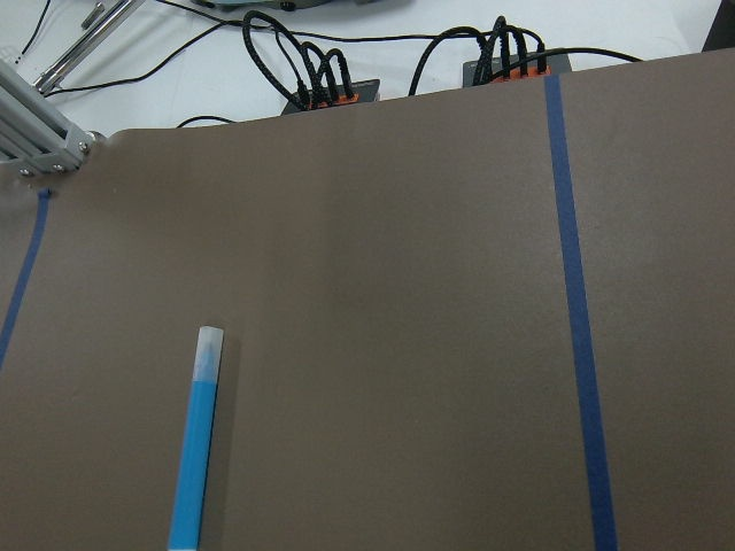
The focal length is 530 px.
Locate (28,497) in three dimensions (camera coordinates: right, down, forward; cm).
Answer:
(-21.7, 14.3, 33.6)

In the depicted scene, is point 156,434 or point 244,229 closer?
point 156,434

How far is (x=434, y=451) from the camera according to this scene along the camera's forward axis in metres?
0.288

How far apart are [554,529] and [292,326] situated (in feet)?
0.609

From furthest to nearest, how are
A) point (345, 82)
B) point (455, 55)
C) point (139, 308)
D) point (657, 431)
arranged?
point (455, 55) > point (345, 82) > point (139, 308) > point (657, 431)

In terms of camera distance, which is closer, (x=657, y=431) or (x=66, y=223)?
(x=657, y=431)

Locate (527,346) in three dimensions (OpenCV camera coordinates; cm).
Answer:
(9.0, 4.1, 29.9)

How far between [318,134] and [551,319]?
216 millimetres

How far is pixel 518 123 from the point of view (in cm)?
36.0

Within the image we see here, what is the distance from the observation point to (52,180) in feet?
1.457

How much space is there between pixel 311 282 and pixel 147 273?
0.422ft

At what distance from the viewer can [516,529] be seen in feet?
0.865

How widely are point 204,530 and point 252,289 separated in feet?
0.485

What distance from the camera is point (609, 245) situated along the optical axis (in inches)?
12.24

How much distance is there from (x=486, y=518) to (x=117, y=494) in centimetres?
22.0

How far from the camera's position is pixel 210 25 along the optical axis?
2.118 ft

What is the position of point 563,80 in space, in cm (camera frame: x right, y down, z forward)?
(13.5, -13.3, 36.5)

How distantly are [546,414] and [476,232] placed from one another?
0.118 metres

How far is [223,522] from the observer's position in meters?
0.301

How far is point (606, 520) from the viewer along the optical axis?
0.840 ft

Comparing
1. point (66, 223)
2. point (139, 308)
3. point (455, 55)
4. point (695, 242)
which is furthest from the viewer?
point (455, 55)

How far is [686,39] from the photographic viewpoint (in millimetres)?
477

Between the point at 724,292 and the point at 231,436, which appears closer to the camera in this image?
the point at 724,292
